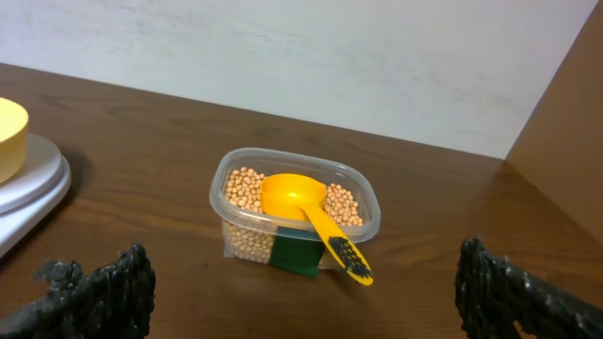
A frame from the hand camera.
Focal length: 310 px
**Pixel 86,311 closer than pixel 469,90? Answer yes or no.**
yes

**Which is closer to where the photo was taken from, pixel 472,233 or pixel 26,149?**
pixel 26,149

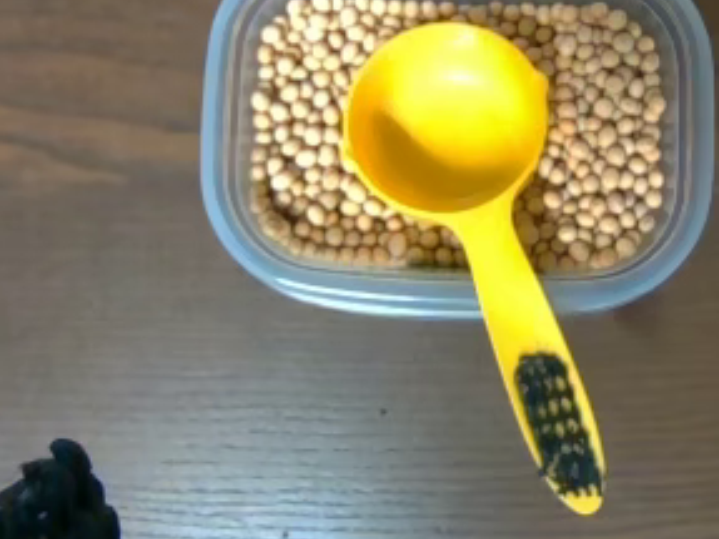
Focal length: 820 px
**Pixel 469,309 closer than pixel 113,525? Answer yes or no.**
no

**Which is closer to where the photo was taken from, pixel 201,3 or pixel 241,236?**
pixel 241,236

